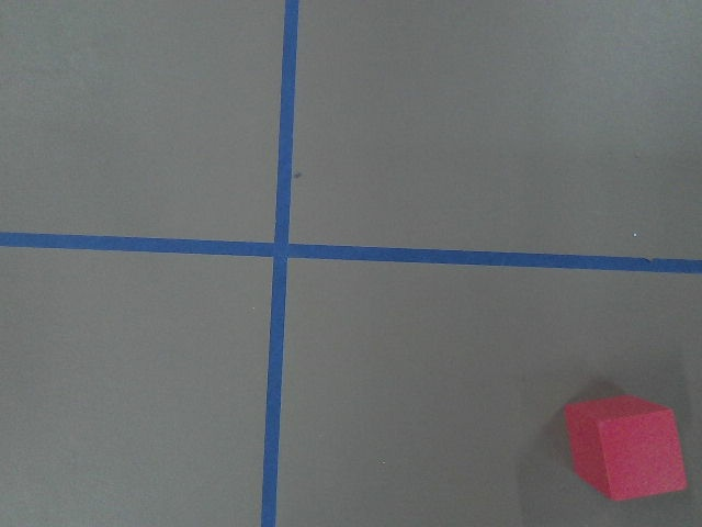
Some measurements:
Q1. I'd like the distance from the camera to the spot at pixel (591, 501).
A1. approximately 36.2 cm

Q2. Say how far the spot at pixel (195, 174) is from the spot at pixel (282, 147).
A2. approximately 6.5 cm

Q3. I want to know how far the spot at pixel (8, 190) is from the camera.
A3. approximately 36.3 cm

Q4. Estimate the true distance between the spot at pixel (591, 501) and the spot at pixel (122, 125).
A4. approximately 43.2 cm

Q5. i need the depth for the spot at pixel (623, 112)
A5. approximately 37.9 cm

